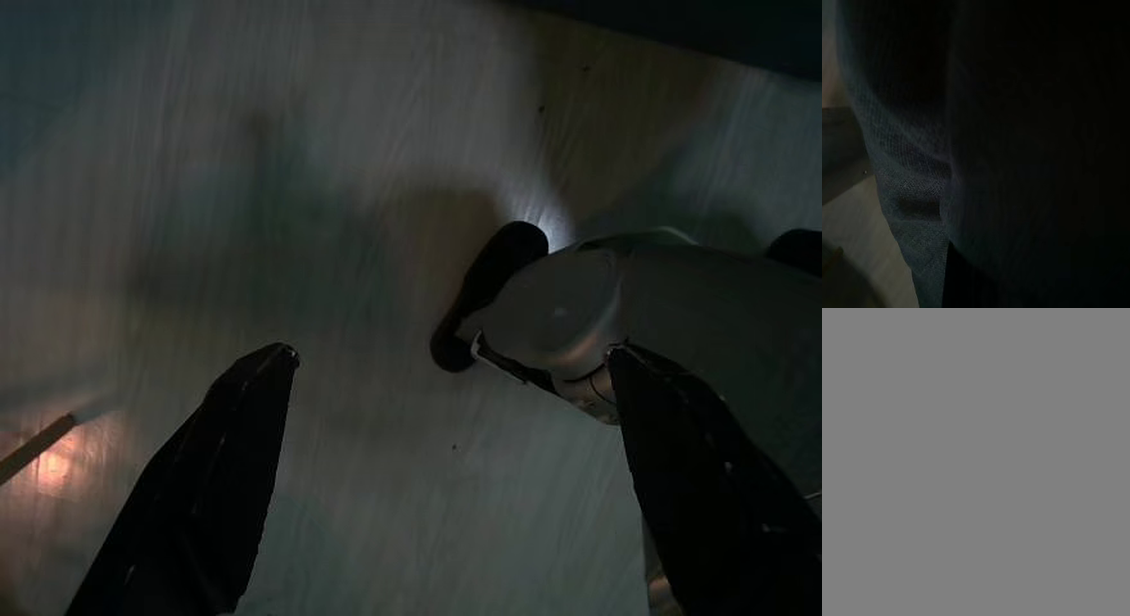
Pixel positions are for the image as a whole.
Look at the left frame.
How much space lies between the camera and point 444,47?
0.53 meters

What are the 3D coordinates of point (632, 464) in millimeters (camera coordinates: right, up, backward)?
(42, -30, -100)

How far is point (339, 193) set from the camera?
555 millimetres

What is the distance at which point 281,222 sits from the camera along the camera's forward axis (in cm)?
56.3

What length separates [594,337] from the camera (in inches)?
9.54

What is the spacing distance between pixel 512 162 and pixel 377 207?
149mm

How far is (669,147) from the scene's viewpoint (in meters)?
0.54

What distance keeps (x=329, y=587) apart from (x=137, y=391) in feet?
1.08

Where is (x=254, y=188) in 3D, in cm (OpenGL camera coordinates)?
(-16.9, 12.6, -55.8)

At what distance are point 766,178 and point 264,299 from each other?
54.6 cm

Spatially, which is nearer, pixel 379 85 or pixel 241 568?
pixel 241 568

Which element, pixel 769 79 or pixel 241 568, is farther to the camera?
pixel 769 79

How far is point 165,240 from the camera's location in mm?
573

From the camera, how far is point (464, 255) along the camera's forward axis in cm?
56.1

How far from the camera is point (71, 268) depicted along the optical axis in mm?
586

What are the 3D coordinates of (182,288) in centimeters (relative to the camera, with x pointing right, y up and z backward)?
(-25.5, 2.0, -57.9)

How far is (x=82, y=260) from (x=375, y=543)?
47.1cm

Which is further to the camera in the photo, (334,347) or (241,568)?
(334,347)

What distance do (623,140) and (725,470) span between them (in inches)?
20.90

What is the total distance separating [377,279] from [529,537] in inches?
14.11

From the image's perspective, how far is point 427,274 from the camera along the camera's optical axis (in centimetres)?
56.6
